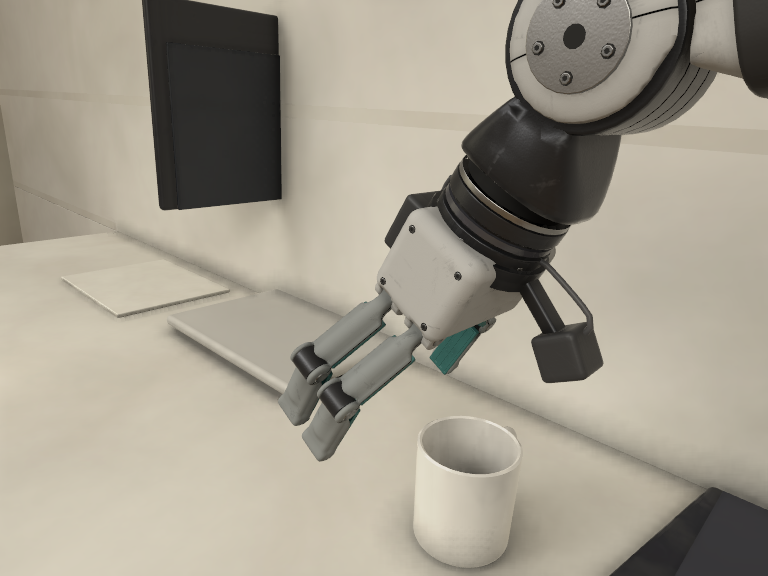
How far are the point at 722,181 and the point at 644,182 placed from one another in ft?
0.228

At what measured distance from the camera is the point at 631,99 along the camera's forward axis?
201 millimetres

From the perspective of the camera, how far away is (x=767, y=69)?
0.177 metres

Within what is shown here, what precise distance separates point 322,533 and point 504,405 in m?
0.322

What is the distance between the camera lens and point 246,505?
1.730 ft

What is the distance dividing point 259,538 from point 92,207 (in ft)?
4.771

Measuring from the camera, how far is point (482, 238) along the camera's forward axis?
0.854ft

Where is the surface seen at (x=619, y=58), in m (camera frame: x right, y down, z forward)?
(0.083, -0.081, 0.194)

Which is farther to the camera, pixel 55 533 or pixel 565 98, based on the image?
pixel 55 533

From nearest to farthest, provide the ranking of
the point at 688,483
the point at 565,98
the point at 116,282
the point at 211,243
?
the point at 565,98, the point at 688,483, the point at 116,282, the point at 211,243

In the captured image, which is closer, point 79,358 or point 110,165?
point 79,358

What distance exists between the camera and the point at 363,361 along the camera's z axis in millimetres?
292

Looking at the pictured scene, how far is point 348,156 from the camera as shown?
33.47 inches

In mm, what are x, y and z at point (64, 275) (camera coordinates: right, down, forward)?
(-670, -26, 1158)

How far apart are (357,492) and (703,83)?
1.520 feet

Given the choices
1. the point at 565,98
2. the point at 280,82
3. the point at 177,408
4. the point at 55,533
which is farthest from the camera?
the point at 280,82

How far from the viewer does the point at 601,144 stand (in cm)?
24.3

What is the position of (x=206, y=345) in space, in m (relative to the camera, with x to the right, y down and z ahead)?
(-0.265, 0.086, 0.825)

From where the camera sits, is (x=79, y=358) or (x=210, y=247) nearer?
(x=79, y=358)

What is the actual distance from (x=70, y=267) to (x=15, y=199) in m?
1.453

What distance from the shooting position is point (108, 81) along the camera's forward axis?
1391 millimetres

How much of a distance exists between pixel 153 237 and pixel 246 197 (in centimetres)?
57.4

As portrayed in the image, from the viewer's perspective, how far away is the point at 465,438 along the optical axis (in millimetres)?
520
